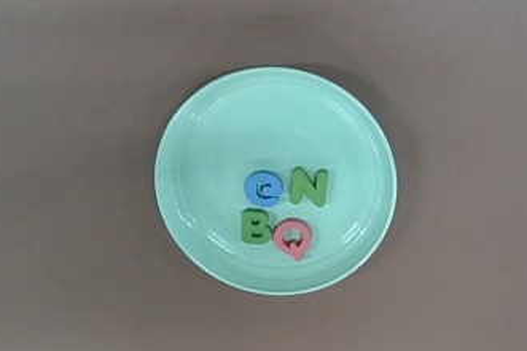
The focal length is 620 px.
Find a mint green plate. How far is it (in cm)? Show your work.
Position in the image: (268, 118)
Edges: (155, 181), (395, 181)
Size in the image = 395 − 155 = 240 px
True size ≈ 19.7 cm
Distance = focal length × true size ÷ size in the image = 620 × 19.7 ÷ 240 = 50.9 cm
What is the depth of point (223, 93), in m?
0.499
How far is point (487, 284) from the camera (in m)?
0.550
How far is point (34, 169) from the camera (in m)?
0.537
